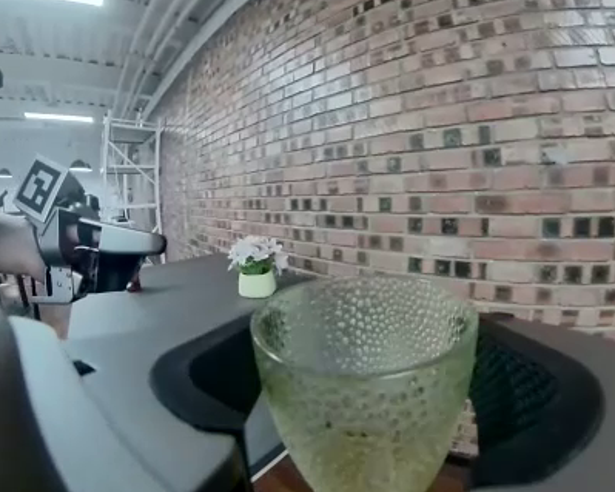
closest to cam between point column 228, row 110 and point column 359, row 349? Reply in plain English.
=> In the depth comparison of point column 228, row 110 and point column 359, row 349, the closer one is point column 359, row 349.
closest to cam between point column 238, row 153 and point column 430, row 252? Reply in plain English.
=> In the depth comparison of point column 238, row 153 and point column 430, row 252, the closer one is point column 430, row 252.
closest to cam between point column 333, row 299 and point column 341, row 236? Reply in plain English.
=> In the depth comparison of point column 333, row 299 and point column 341, row 236, the closer one is point column 333, row 299.
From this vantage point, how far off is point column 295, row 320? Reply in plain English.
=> Point column 295, row 320 sits 98 millimeters from the camera.
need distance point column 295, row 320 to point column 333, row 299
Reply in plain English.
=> Straight-line distance, point column 295, row 320 to point column 333, row 299: 18 millimeters.
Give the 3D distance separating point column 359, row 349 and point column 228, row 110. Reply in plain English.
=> Going straight from point column 359, row 349 to point column 228, row 110 covers 1491 millimeters.
